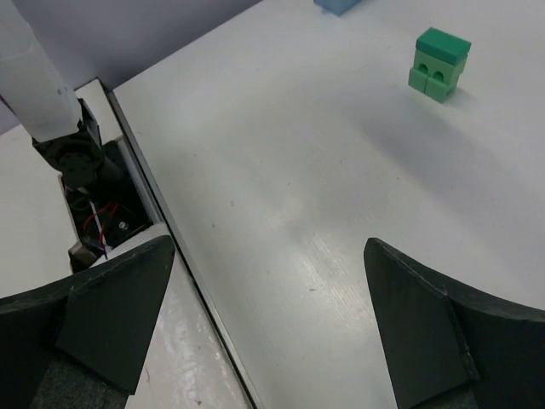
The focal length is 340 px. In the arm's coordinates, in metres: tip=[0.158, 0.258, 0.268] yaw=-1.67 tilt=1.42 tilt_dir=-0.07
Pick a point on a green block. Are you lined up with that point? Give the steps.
Green block: pixel (449, 48)
Going straight down, the gripper lands at: (330, 336)
Error right in the image ≈ 0.182 m
Error up in the image ≈ 0.316 m
Image right, in the arm's axes = (cos(yaw), sin(yaw)) = (cos(-1.67), sin(-1.67)) = (-0.099, -0.995)
Image up, in the arm's axes = (-sin(yaw), cos(yaw)) = (0.995, -0.099)
Move = error right × image right + error up × image up = 0.182 × (-0.099, -0.995) + 0.316 × (0.995, -0.099) = (0.296, -0.212) m
Target = tip + move = (0.158, 0.258) + (0.296, -0.212) = (0.454, 0.046) m
Distance to move = √(0.296² + (-0.212)²) = 0.364 m
Lined up (within 0.02 m)? 0.364 ≥ 0.02, so no
